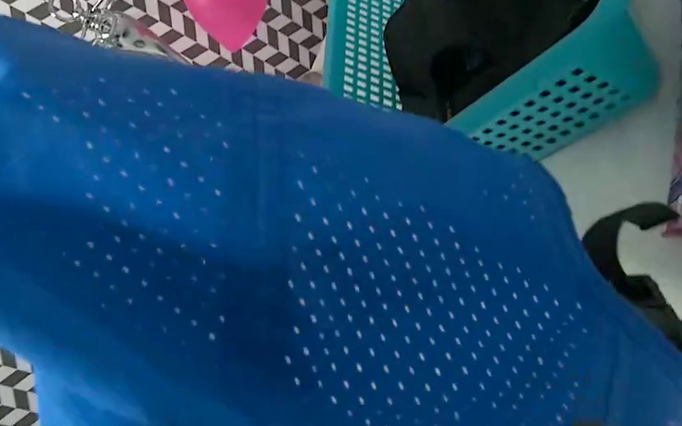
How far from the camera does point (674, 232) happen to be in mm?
313

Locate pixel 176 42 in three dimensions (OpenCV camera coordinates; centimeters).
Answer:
(-23.3, -22.6, 73.5)

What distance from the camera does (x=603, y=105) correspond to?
0.358 meters

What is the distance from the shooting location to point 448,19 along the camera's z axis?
16.79 inches

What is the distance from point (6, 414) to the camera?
0.767 metres

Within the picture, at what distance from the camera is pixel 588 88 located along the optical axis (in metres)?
0.339

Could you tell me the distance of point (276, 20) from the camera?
79.2cm

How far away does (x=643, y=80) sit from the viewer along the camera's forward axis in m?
0.342

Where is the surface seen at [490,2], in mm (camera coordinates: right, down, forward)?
(111, -150, 414)

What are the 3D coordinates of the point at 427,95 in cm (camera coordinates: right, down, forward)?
(6.9, -9.2, 45.3)

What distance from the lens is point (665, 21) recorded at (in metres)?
0.364

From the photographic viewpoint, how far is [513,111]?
0.336 meters
